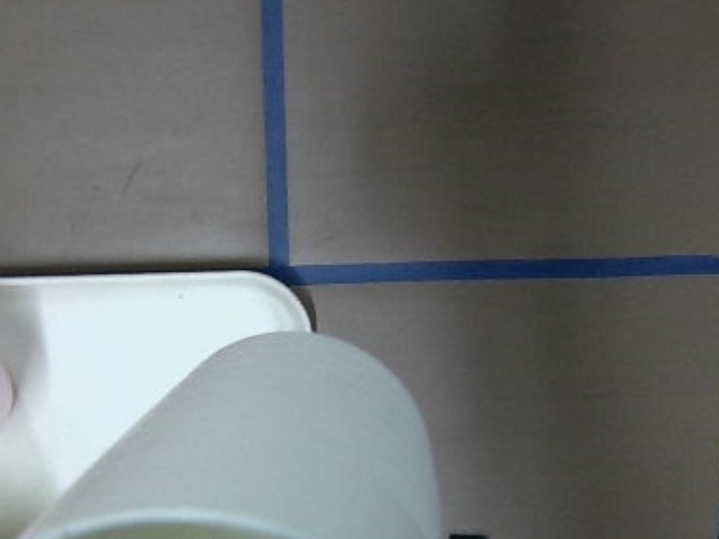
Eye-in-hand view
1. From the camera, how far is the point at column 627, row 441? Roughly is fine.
Approx. 46 cm
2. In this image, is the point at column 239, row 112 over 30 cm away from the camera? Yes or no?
Yes
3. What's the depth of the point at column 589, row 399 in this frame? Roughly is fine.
Approx. 46 cm
